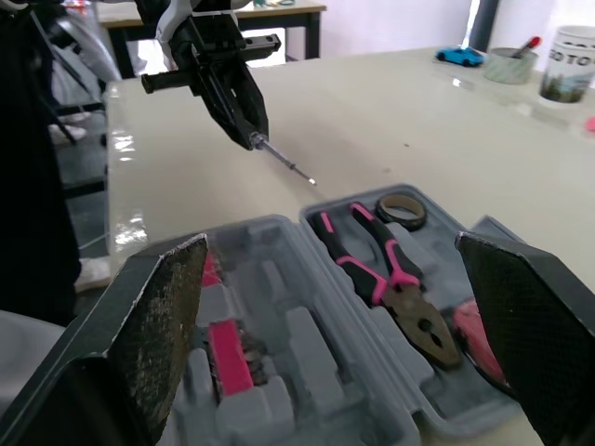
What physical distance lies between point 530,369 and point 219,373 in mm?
165

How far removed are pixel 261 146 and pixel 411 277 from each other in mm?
145

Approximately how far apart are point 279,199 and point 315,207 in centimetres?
6.5

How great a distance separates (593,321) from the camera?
0.193ft

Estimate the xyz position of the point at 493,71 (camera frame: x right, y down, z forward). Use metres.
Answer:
(0.348, -0.273, 0.638)

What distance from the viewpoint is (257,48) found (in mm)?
294

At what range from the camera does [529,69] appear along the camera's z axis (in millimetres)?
616

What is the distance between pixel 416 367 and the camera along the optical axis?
202 millimetres

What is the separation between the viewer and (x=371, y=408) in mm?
190

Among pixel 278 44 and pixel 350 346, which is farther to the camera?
pixel 278 44

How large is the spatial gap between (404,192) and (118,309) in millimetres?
302

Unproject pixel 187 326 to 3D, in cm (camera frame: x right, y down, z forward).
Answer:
(-2.5, 2.4, 8.3)

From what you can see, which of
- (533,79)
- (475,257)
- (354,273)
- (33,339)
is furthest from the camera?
(533,79)

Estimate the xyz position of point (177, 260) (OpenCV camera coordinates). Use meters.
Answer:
(-0.027, 0.008, 0.079)

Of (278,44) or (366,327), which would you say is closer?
(366,327)

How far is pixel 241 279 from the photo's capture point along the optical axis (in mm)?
261

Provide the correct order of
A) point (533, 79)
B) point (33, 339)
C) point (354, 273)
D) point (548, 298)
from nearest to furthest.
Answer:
point (548, 298) → point (354, 273) → point (33, 339) → point (533, 79)

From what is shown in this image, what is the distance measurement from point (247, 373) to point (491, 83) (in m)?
0.678

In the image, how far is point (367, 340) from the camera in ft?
0.705

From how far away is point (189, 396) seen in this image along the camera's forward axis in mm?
194

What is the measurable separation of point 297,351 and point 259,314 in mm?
38

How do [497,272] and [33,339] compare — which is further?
[33,339]

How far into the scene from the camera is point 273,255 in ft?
0.928
